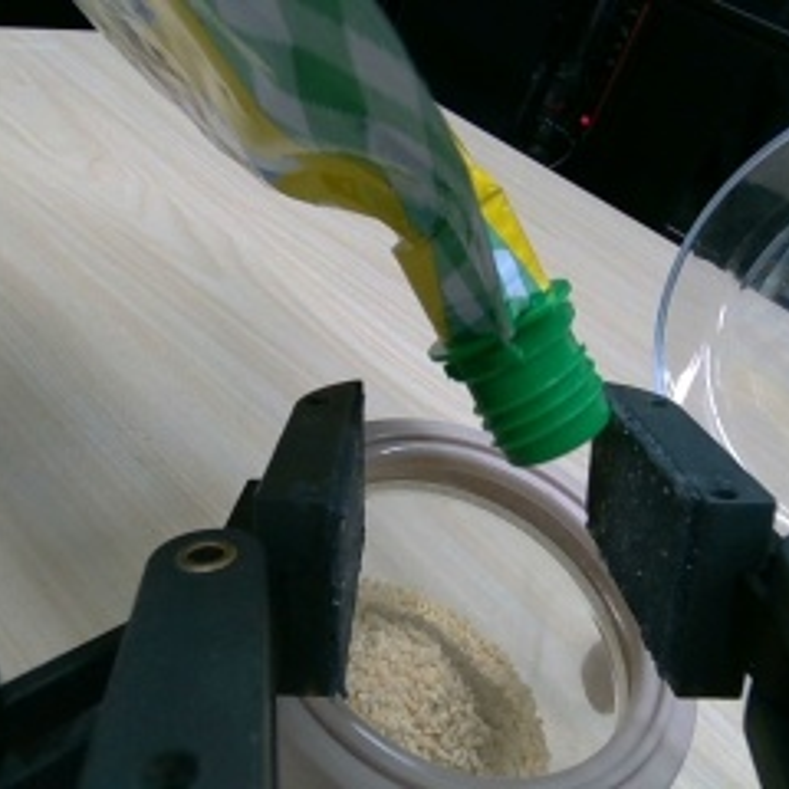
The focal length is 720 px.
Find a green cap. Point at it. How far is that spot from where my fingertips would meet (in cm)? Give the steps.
Where the fingertips would meet: pixel (472, 436), depth ≈ 11.2 cm
Green cap: pixel (530, 379), depth ≈ 9.6 cm
Forward = object depth − fingertip depth = 9.6 − 11.2 = -1.6 cm
Right of the fingertips ≈ 0.6 cm
Down from the fingertips ≈ -0.8 cm
Straight-line distance = √(forward² + right² + down²) = √((-1.6)² + 0.6² + (-0.8)²) = 1.9 cm
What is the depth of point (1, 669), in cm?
17.2
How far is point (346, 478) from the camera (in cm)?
7.9
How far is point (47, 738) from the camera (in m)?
0.062
